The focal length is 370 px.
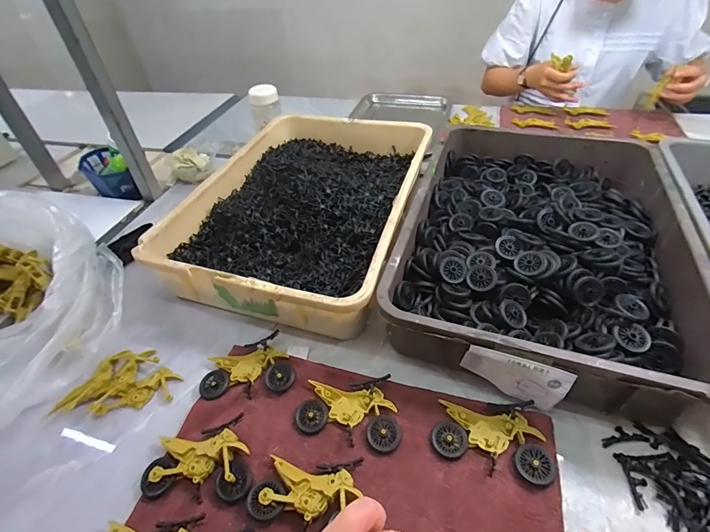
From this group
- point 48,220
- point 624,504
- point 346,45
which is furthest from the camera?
point 346,45

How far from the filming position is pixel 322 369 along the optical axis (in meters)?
0.47

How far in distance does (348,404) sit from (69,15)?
72.5cm

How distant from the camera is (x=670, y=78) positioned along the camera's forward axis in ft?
2.76

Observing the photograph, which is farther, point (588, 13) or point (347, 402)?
point (588, 13)

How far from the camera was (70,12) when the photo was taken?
565mm

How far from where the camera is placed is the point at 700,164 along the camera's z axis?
668 millimetres

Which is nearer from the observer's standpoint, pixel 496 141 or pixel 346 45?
pixel 496 141

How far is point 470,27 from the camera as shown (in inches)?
84.83

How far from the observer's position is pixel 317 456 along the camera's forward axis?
39.8 centimetres

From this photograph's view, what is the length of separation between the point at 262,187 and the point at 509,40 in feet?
2.73

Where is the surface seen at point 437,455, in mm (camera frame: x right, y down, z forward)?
(87, 203, 397)

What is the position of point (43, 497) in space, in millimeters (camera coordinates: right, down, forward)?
(-335, 248, 381)

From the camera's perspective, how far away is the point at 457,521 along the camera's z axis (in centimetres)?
35.4

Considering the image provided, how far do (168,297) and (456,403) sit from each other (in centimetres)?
44.6

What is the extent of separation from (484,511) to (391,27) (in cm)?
246.6

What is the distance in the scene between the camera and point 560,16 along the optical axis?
3.166 ft

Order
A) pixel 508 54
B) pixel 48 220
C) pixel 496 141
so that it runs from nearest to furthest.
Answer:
1. pixel 48 220
2. pixel 496 141
3. pixel 508 54

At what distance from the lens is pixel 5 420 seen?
0.43 m

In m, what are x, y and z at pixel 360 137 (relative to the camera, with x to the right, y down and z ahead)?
(0.011, -0.291, 0.831)

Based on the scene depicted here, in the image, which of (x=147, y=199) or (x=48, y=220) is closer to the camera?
(x=48, y=220)

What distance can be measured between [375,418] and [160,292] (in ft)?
1.28

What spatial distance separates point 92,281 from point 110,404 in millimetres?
207
